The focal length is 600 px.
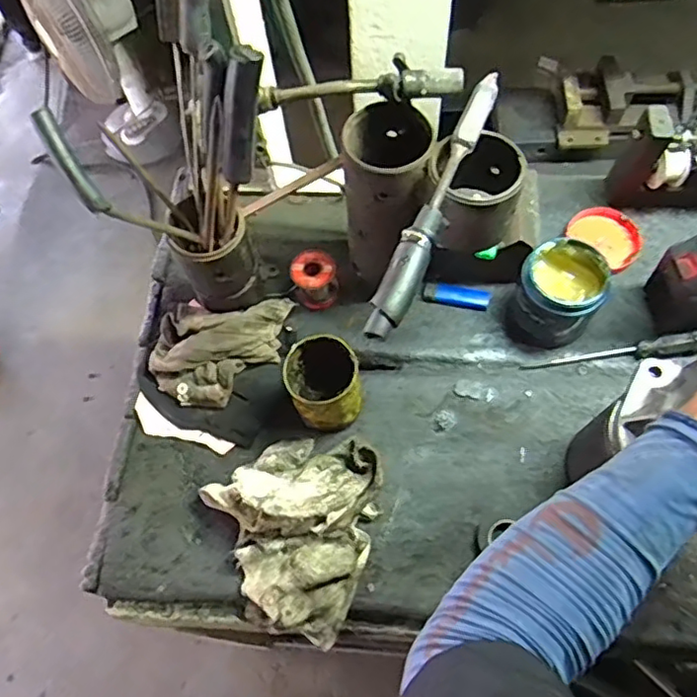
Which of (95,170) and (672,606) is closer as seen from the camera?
(672,606)

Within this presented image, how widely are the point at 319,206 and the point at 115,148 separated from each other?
5.455ft

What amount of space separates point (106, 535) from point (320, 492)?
248 millimetres

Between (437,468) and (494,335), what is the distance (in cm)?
17.9

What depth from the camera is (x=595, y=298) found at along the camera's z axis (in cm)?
64.3

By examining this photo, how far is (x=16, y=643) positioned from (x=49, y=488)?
1.196 feet

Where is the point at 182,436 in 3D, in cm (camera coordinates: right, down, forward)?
(-19.5, 10.4, 70.7)

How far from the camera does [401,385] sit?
28.34 inches

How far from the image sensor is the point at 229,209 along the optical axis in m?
0.61

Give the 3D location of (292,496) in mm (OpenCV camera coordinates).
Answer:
(-57, 150, 612)

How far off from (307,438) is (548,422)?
0.28m

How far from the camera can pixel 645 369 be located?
1.850ft

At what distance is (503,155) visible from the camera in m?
0.59

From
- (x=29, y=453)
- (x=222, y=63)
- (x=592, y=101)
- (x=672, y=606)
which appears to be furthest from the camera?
(x=29, y=453)

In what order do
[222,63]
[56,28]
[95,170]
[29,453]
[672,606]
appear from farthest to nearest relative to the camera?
[95,170]
[56,28]
[29,453]
[672,606]
[222,63]

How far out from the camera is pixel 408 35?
79.3 centimetres

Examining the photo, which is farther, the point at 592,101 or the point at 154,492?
the point at 592,101

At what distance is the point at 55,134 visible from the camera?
0.49 m

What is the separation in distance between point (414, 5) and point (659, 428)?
0.63m

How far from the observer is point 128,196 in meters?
2.10

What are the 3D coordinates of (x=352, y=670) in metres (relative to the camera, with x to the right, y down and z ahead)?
(0.010, 0.732, 1.369)

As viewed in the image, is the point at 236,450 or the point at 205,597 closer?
the point at 205,597

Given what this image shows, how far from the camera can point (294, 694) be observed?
1349 mm
